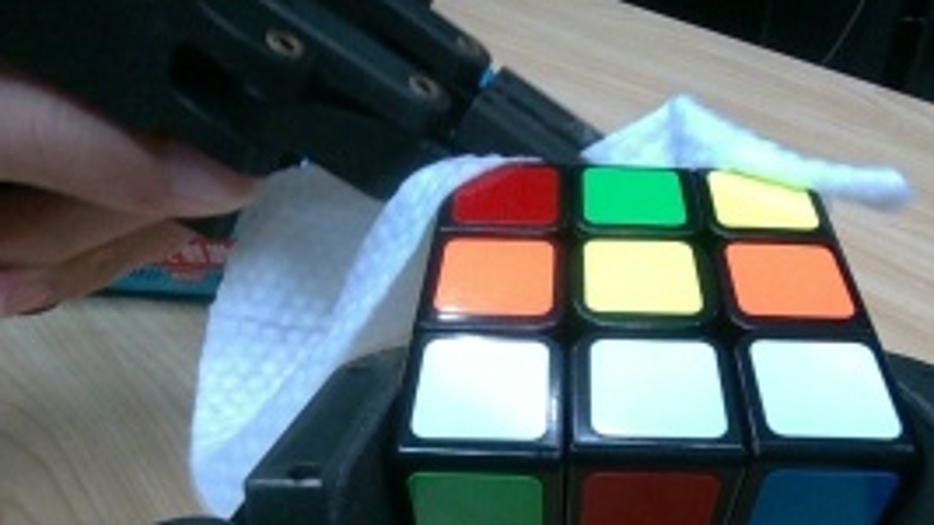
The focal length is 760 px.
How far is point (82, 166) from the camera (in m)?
0.12
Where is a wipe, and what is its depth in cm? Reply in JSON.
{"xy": [292, 337], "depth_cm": 14.5}
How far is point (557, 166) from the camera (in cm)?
12.0
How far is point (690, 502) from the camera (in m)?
0.08
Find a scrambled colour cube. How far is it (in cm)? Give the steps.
Position in the image: (641, 407)
Opposite edges: (400, 415), (904, 428)
Span in the image = √((904 − 400)² + (428 − 415)²) = 504 px
Physical span ≈ 5.4 cm
Depth = focal length × physical span / span in the image = 760 × 5.4 / 504 = 8.1 cm
